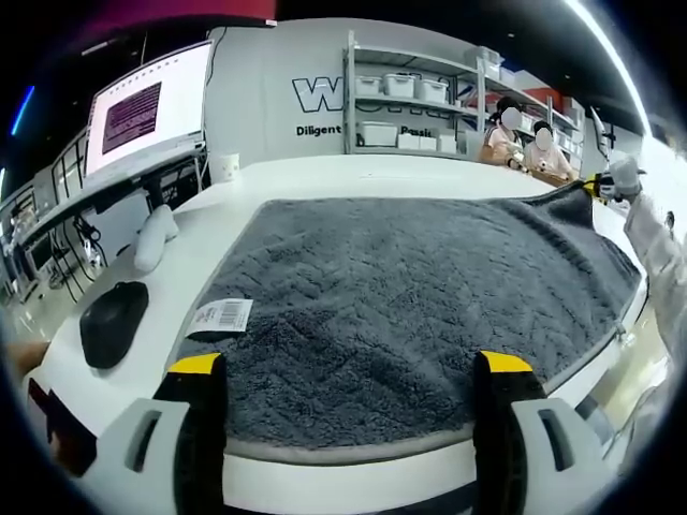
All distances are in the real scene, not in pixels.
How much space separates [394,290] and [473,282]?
71 mm

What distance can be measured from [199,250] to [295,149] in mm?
2664

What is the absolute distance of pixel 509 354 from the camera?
0.105 meters

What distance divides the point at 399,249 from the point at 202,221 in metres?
0.312

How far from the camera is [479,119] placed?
190.7cm

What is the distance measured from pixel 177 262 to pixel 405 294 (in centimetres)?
24.5

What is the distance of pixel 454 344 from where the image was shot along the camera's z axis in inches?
4.67

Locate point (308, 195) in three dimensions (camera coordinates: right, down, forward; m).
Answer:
(-0.071, -0.111, 0.395)

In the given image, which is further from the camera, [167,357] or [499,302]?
[499,302]

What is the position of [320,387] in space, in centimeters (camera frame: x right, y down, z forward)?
(-1.4, 6.6, 10.0)

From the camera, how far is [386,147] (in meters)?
2.186

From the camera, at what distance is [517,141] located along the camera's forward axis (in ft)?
3.962

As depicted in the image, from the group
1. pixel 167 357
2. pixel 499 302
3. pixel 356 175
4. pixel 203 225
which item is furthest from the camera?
pixel 356 175

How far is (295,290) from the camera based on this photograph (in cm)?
16.5

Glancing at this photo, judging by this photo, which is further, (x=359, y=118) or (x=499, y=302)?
(x=359, y=118)

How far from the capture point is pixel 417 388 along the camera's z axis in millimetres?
97

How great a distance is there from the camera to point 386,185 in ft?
1.520

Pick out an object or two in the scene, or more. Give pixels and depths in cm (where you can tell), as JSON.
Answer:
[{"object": "paper cup", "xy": [225, 165], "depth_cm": 59.9}, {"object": "monitor", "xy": [145, 107]}, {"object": "white barcode tag", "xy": [222, 315], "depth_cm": 13.7}, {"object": "dark grey towel", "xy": [397, 300], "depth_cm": 15.5}, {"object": "white table", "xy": [322, 172]}]
